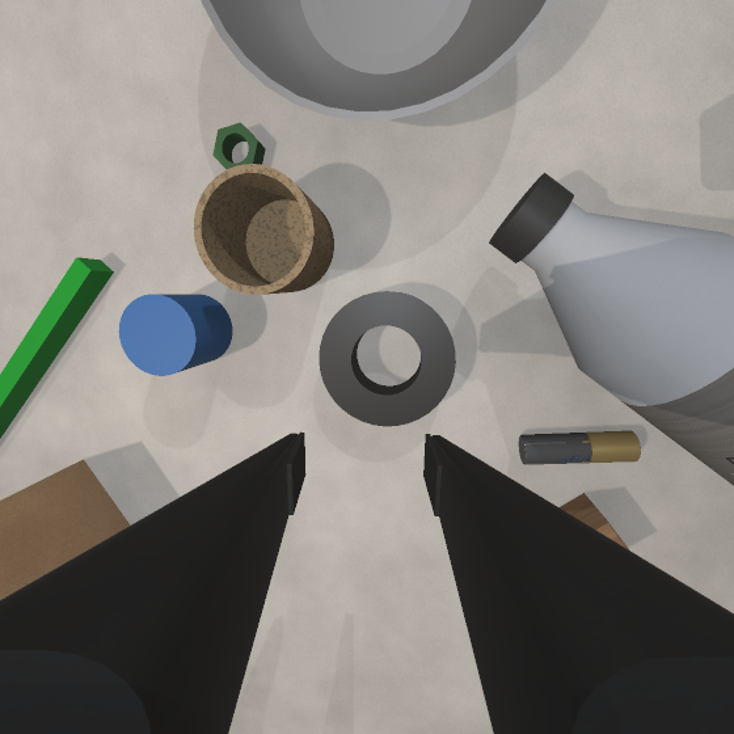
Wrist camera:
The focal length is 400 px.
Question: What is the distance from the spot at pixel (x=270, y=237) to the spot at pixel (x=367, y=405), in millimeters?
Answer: 93

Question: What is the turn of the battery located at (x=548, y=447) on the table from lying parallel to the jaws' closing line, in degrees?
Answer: 6

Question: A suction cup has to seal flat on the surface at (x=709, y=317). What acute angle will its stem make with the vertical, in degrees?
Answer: 0

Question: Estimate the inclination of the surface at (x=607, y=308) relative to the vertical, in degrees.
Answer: 49

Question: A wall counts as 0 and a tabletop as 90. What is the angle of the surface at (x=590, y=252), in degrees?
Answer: 64

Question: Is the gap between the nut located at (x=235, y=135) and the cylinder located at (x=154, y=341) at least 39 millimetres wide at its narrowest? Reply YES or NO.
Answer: YES

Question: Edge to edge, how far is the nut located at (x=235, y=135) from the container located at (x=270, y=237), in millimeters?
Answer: 12

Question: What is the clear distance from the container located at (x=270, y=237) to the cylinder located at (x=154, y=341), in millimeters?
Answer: 23

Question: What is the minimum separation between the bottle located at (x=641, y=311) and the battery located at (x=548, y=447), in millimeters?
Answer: 12

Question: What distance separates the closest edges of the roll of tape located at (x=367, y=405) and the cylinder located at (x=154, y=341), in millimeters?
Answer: 51

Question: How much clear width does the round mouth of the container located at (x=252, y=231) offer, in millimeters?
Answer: 42

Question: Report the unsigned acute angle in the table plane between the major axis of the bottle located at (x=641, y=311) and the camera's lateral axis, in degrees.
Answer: 36

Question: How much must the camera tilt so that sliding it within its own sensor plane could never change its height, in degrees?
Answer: 12

